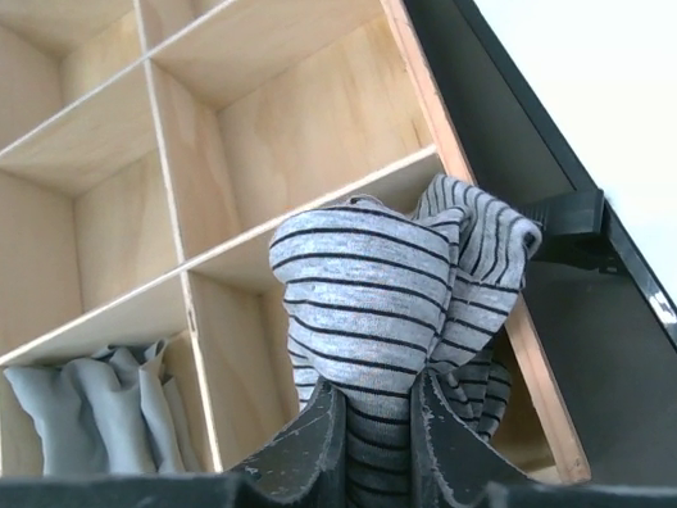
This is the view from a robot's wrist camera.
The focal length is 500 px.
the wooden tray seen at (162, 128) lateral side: left
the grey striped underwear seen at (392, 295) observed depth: 12.0 cm
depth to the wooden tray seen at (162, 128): 21.5 cm
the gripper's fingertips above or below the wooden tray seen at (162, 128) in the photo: below
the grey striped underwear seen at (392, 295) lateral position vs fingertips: 0.3 cm right
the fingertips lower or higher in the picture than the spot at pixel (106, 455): higher
